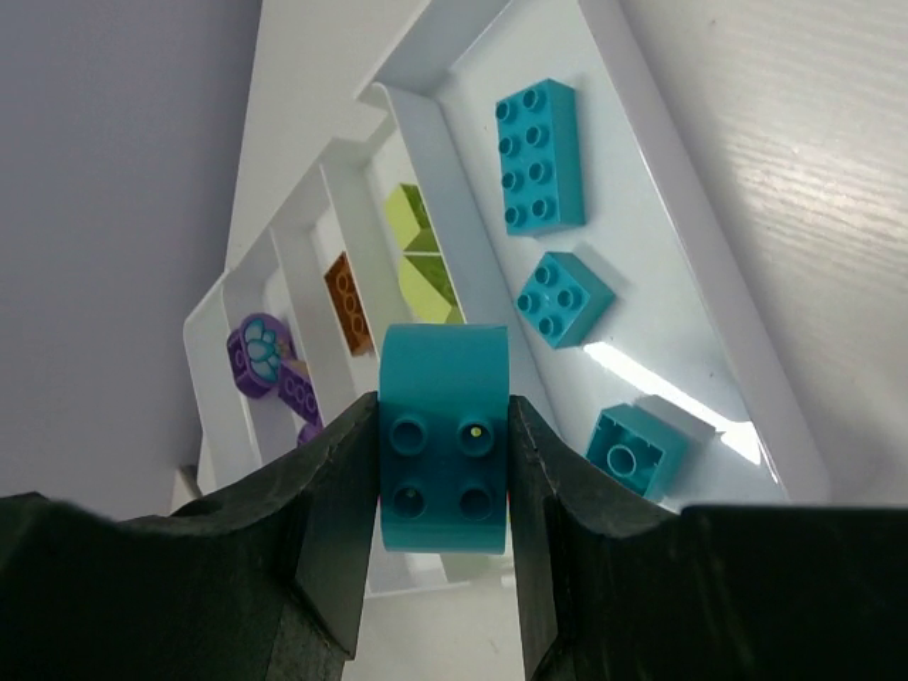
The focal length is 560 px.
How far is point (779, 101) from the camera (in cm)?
19.2
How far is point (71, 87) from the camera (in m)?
0.451
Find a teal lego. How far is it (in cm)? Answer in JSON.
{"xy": [446, 375], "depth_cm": 13.4}
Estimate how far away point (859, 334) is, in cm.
18.1
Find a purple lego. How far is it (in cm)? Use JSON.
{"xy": [260, 344], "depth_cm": 43.1}
